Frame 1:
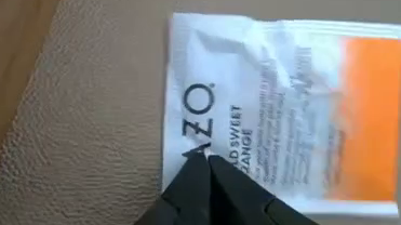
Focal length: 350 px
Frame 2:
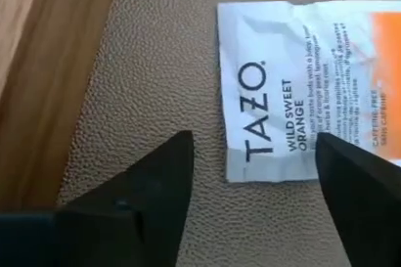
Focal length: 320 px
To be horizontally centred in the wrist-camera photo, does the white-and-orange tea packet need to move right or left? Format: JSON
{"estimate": "left"}
